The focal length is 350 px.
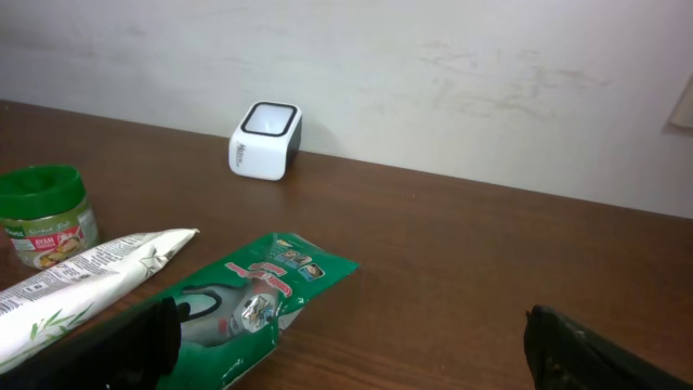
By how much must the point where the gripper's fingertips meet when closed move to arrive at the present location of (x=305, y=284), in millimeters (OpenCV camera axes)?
(-30, 39, 192)

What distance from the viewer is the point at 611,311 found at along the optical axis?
1.191 ft

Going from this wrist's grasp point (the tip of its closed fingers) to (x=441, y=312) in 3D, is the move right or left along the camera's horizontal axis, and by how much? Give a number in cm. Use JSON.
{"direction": "right", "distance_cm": 9.5}

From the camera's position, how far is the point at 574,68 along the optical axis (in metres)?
0.50

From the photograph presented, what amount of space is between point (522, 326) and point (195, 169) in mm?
496

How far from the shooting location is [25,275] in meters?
0.33

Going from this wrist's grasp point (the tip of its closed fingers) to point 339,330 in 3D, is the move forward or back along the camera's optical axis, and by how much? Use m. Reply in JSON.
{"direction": "forward", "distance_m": 0.214}

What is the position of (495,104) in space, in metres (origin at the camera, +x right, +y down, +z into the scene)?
(0.238, -0.139, 0.548)

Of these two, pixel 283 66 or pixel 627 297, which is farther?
pixel 283 66

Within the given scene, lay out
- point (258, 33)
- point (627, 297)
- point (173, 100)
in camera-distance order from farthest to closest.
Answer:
point (173, 100)
point (258, 33)
point (627, 297)

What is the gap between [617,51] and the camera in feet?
1.57

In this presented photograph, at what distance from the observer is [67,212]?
1.059 feet

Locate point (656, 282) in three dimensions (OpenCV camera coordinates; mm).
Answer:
(372, 105, 413)

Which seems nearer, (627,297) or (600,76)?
(627,297)

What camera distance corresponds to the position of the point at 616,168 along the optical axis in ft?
1.81

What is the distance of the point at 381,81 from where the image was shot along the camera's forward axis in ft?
1.89

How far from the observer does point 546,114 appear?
53.7cm

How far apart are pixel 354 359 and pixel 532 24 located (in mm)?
493

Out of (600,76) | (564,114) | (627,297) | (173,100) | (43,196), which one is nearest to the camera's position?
(43,196)

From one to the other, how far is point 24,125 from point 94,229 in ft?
1.59

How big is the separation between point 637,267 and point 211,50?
0.72 metres

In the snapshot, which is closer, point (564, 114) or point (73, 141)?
point (564, 114)

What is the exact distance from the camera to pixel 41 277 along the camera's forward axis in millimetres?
282

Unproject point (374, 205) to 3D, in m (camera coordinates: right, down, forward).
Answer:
(0.044, 0.017, 0.511)

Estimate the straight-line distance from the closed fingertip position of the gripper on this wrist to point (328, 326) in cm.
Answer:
23.3

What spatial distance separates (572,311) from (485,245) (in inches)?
4.65

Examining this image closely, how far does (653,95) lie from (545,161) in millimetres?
160
